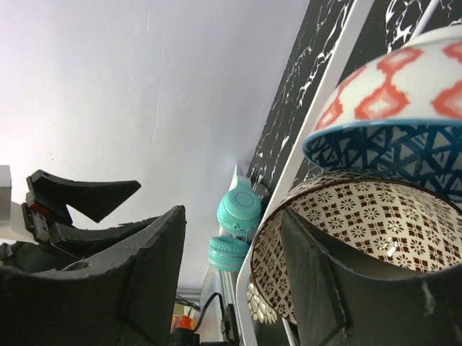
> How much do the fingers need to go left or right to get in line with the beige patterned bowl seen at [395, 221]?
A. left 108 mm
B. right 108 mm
B
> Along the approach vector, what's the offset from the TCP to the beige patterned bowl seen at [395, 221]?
14 mm
